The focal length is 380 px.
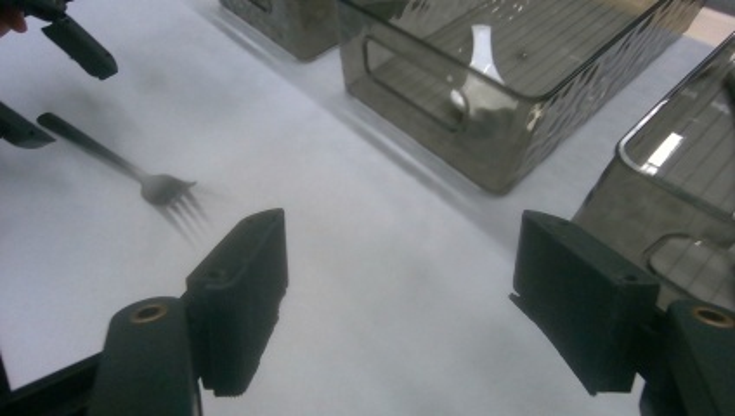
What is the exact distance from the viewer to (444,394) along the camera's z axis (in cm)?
17.3

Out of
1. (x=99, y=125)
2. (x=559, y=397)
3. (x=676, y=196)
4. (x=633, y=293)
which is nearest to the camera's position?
(x=633, y=293)

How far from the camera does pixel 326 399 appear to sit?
0.17 m

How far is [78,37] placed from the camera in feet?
0.83

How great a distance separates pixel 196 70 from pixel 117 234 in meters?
0.16

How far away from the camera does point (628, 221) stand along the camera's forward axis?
0.523 feet

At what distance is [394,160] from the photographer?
25.3 cm

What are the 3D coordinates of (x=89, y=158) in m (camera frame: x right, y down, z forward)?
(-0.202, -0.036, 0.272)

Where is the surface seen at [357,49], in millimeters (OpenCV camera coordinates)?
(-6, -103, 244)

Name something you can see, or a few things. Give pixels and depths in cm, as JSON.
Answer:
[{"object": "fork", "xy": [162, 184], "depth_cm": 25.3}]

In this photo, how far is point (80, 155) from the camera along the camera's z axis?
0.902 feet

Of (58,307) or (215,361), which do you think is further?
(58,307)

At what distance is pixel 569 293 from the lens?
79 mm

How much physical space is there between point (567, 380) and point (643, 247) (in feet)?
0.23

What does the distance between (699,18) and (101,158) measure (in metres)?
0.49

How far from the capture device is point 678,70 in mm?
286

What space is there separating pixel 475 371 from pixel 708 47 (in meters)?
0.33

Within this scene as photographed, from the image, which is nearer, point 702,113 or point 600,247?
point 600,247
